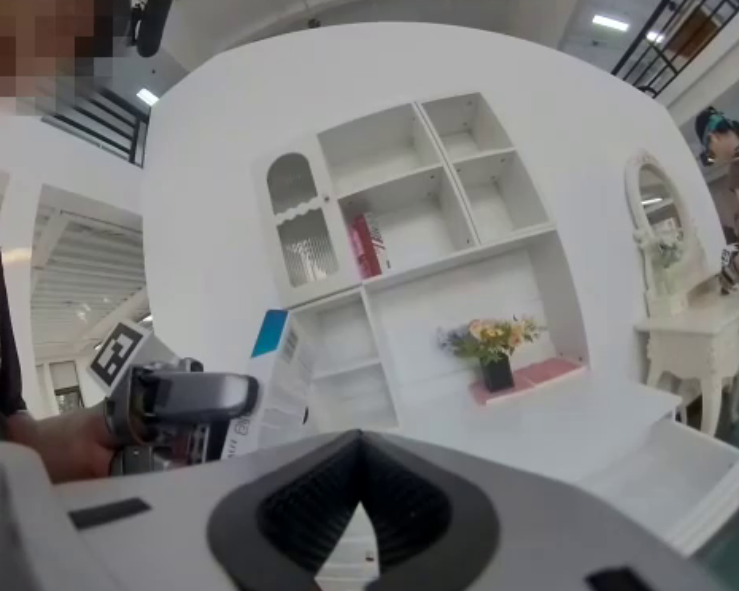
1. Estimate, in the real 3D scene, the distance from pixel 215,269 to pixel 366,191. A rough figure will do. Reply in plain English.
Around 92 cm, point to point.
2. From where the camera stands, is pixel 315,299 or pixel 213,250 closer? Reply in plain English.
That would be pixel 315,299.
3. What's the distance from my viewpoint to pixel 170,296? A rough figure will do. Reply in plain English.
Close to 124 cm.
